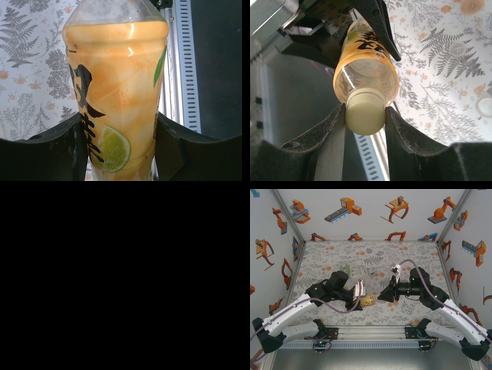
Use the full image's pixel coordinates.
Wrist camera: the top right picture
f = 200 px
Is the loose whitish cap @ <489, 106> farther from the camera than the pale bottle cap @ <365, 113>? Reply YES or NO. YES
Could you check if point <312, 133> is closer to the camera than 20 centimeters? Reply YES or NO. YES
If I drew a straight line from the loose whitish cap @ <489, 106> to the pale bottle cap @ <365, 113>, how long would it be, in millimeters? Straight line: 312 millimeters.
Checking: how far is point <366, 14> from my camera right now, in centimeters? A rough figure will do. It's roughly 19 centimeters from the lens.
